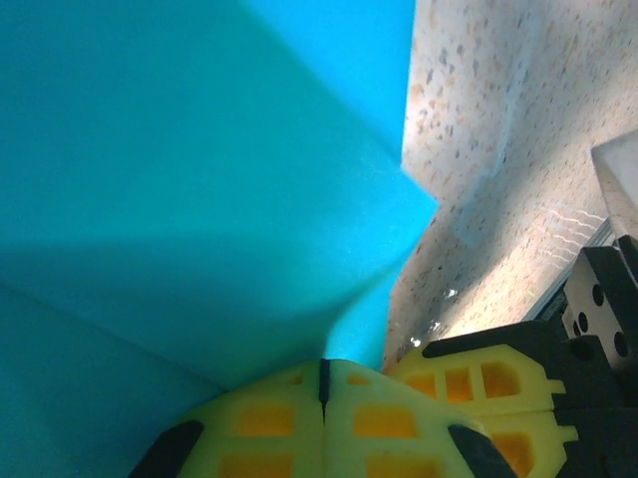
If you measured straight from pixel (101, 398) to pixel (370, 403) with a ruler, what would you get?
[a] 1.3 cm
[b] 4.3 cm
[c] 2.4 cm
b
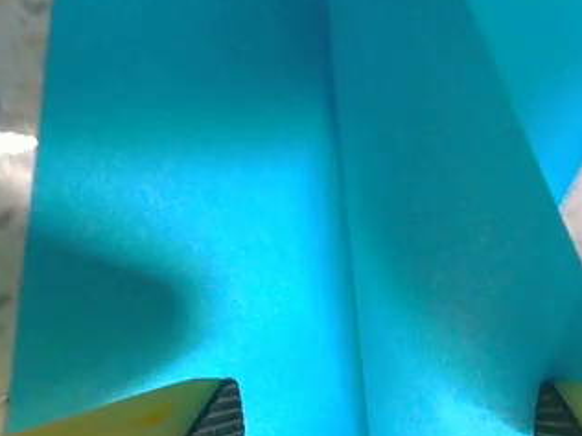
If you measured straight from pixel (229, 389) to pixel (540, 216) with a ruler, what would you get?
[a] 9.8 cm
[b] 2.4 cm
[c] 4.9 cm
c
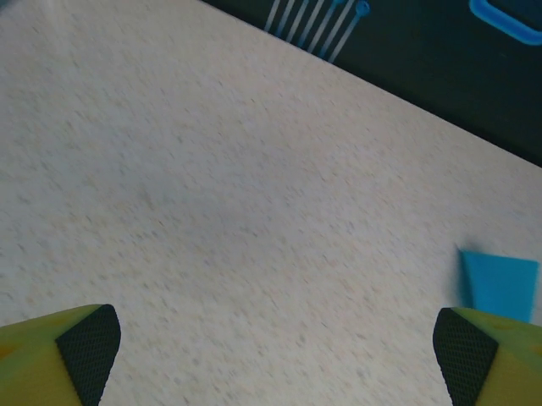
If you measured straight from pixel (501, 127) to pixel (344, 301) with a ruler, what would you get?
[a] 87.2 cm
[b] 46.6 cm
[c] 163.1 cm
b
